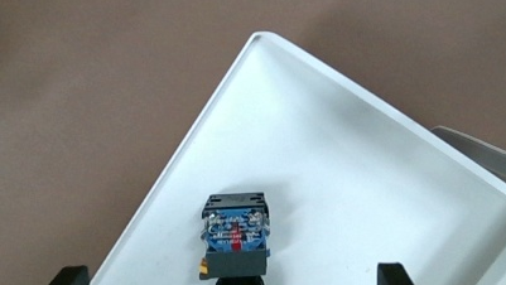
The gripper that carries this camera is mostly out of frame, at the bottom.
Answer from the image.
**how far ahead of the gripper tips is the button seen at column 239, row 267 along its axis
Reply in plain English.**
The along-axis distance from the fingertips to the button seen at column 239, row 267 works out to 3.7 inches.

